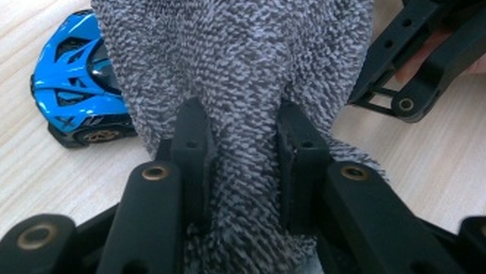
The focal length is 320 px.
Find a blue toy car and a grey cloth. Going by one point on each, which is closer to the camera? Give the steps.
Blue toy car: at (73, 84), depth ≈ 15.3 cm
Grey cloth: at (233, 5), depth ≈ 8.7 cm
Comparison: 8.7 < 15.3
Closer: grey cloth
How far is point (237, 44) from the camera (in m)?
0.084
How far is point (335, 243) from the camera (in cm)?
6.5
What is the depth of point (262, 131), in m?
0.080
